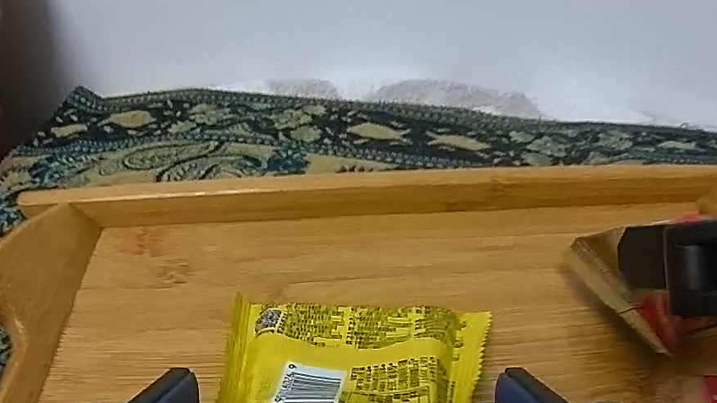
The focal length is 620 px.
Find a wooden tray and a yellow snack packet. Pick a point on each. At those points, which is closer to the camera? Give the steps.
Wooden tray: at (387, 194), depth ≈ 27.0 cm
Yellow snack packet: at (355, 400), depth ≈ 16.2 cm
Compare the depths: 16.2 < 27.0
Closer: yellow snack packet
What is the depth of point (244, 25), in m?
0.44
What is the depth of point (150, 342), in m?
0.21
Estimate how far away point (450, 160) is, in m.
0.34
